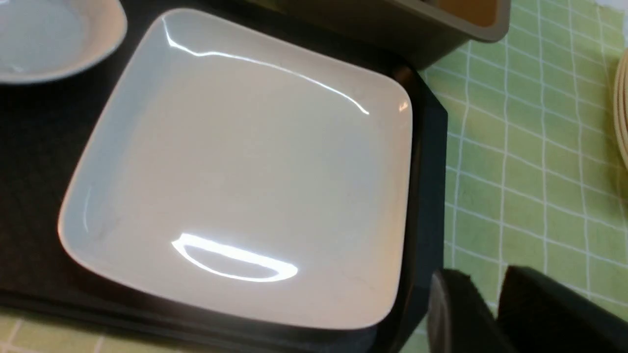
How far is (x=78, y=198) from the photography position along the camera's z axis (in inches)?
11.95

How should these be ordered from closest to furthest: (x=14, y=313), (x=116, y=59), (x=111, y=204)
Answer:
(x=14, y=313), (x=111, y=204), (x=116, y=59)

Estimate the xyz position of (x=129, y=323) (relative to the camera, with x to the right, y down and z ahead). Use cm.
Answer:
(-12.5, 9.0, 28.8)

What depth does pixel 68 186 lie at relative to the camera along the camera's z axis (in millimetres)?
312

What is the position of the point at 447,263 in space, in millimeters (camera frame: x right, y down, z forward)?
(106, 67, 380)

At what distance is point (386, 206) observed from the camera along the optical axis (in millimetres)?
378

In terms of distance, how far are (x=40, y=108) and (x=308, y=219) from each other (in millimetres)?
216

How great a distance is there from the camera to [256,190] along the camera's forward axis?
35.2 centimetres

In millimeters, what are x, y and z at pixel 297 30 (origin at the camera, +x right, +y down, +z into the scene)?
(-25, -149, 432)

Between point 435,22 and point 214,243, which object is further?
point 435,22

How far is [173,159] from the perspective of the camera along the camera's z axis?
1.125ft

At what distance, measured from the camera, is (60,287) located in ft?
0.933

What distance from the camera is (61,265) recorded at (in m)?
0.290

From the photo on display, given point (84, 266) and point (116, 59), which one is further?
point (116, 59)

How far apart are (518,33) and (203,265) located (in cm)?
46.9

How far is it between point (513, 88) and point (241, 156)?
1.067ft

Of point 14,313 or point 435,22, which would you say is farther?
point 435,22

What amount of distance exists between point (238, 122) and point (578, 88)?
414 mm

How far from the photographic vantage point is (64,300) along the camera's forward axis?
0.283 metres

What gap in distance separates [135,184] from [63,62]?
11.6 cm

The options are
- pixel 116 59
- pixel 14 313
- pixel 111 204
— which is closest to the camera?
pixel 14 313

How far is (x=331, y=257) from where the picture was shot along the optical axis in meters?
0.347

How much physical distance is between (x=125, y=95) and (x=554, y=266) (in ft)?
1.306
